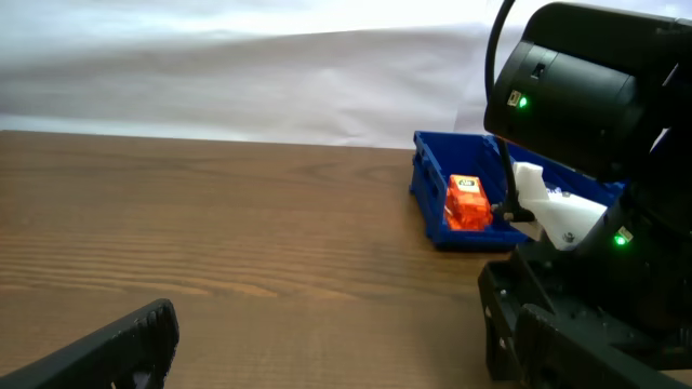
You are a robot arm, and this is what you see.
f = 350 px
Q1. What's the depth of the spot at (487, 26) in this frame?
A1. It's 53.0cm away.

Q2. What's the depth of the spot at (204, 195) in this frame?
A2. It's 47.6cm away.

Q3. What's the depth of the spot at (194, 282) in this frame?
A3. It's 34.0cm away.

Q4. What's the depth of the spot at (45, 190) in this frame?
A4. It's 46.1cm away.

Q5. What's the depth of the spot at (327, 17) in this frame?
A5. It's 53.0cm away.

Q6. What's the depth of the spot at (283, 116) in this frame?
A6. It's 61.1cm away.

